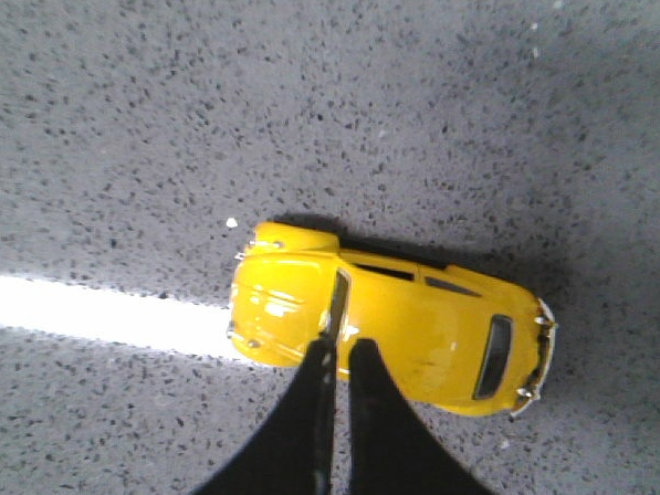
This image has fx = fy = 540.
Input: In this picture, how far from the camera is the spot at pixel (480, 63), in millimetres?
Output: 194 mm
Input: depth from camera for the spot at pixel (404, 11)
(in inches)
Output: 7.7 in
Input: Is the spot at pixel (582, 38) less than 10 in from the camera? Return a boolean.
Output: True
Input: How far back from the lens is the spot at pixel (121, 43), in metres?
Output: 0.202 m
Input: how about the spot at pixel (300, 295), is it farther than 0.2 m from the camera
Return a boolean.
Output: False
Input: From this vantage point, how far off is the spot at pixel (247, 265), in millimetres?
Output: 180 mm
